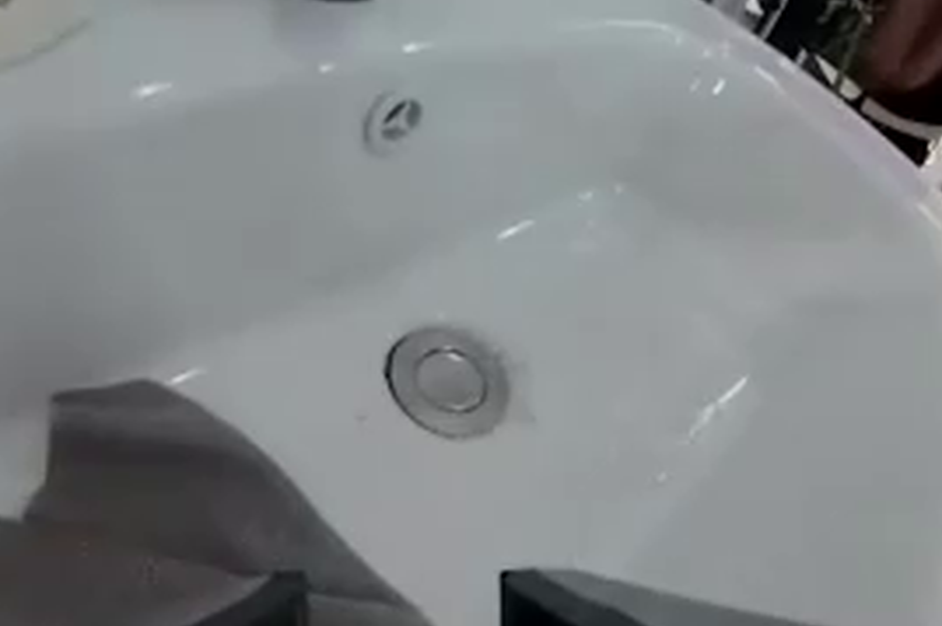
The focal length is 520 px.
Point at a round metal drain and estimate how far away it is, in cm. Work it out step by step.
Pixel: (446, 375)
Endpoints: (390, 381), (506, 381)
Apparent span = 506 - 390 = 116 px
Actual span ≈ 5.7 cm
Depth = focal length · actual span / apparent span = 520 · 5.7 / 116 = 25.6 cm
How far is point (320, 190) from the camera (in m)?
0.20
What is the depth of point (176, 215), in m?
0.16
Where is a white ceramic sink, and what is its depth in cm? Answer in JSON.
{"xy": [796, 309], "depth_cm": 29.6}
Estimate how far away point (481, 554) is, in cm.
19.8
